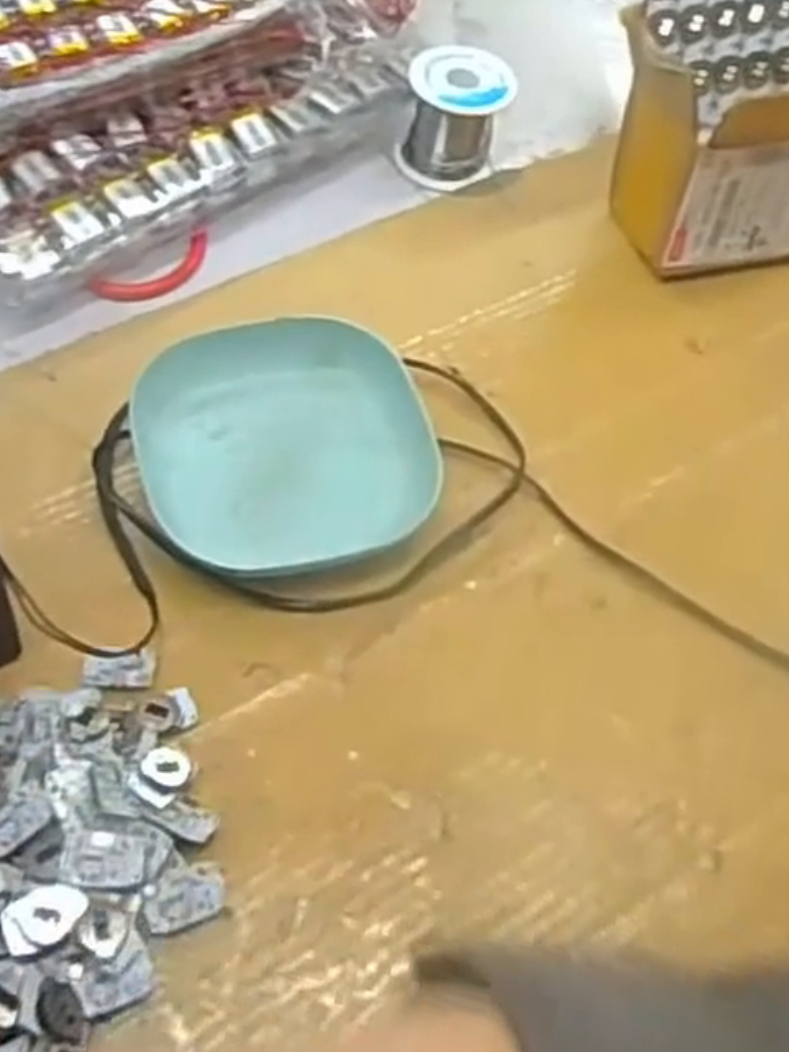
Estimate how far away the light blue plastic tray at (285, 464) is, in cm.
55.2
